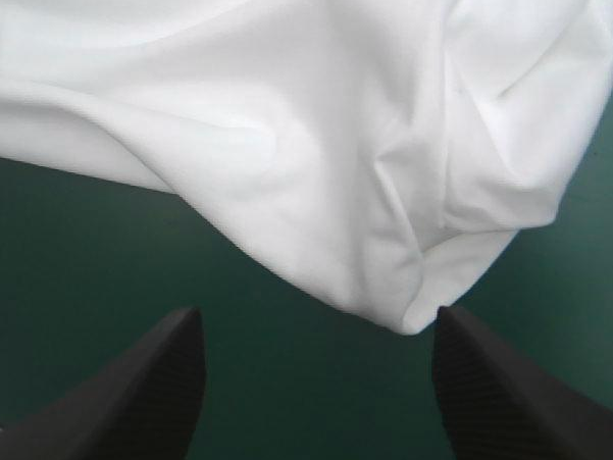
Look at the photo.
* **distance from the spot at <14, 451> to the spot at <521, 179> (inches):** 5.0
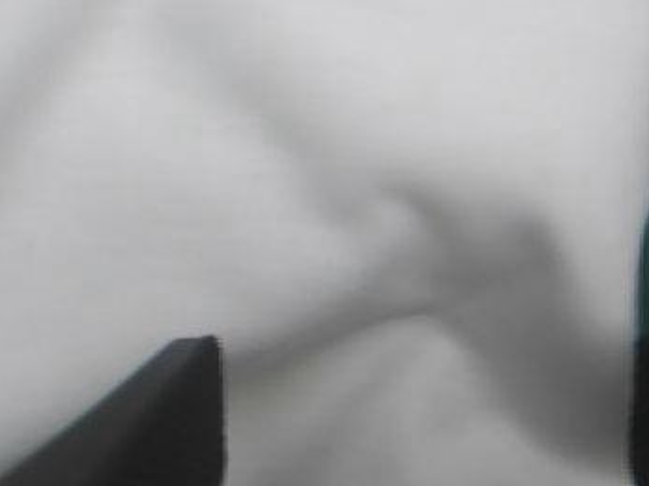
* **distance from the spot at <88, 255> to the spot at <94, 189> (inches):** 0.4
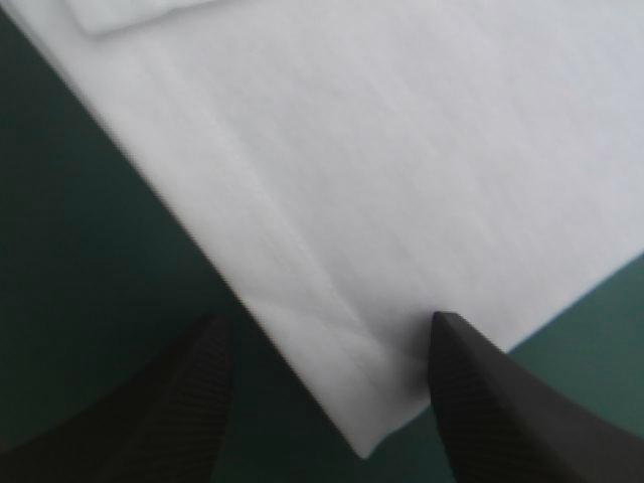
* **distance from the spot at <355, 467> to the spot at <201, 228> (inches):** 3.0
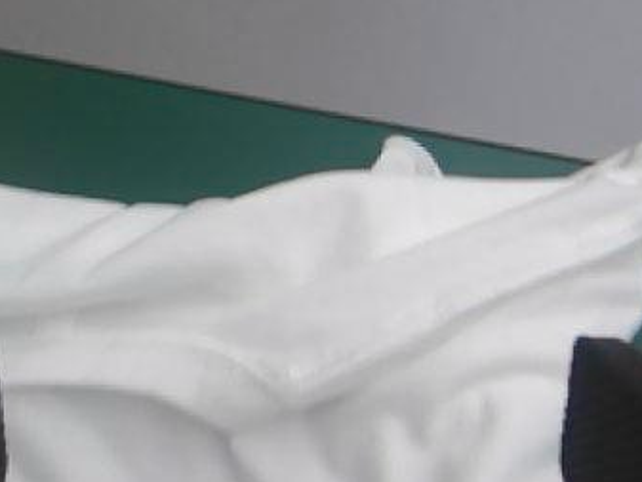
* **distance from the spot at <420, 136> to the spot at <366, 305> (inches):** 3.5
